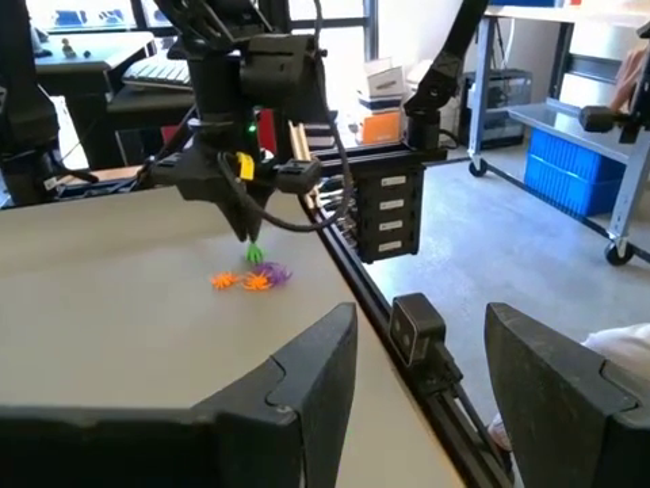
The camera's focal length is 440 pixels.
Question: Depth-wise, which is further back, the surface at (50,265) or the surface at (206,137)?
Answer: The surface at (50,265).

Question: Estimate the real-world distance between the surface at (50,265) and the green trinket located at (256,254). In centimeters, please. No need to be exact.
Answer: Approx. 23 cm.

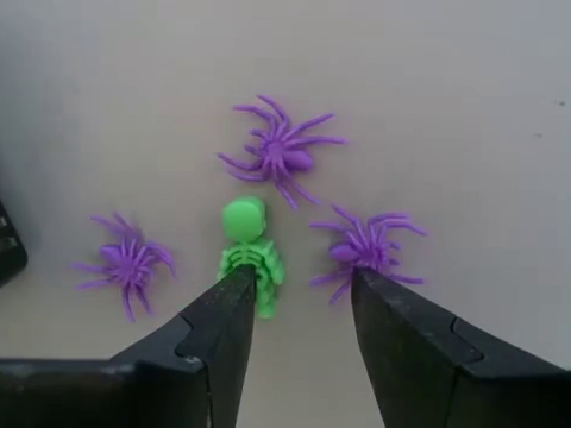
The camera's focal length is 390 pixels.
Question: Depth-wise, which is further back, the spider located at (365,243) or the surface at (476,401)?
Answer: The spider located at (365,243).

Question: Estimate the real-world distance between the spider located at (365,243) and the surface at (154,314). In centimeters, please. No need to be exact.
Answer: Approx. 7 cm.

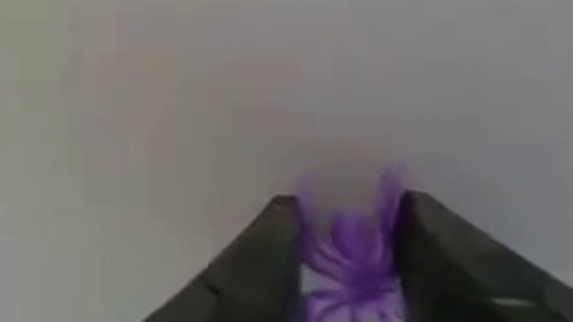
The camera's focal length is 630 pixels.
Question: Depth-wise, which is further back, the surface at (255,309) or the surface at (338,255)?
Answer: The surface at (338,255).

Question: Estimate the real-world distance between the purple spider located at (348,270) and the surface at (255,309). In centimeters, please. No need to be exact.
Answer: Approx. 4 cm.

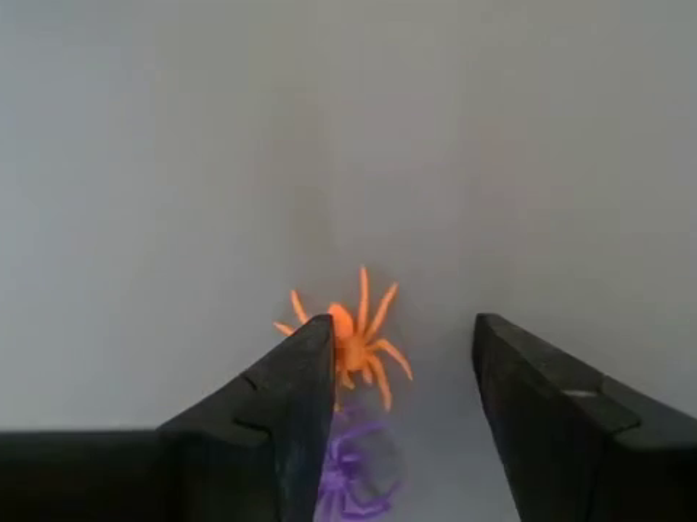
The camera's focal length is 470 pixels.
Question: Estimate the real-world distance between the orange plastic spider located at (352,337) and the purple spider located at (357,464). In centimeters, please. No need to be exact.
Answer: Approx. 3 cm.

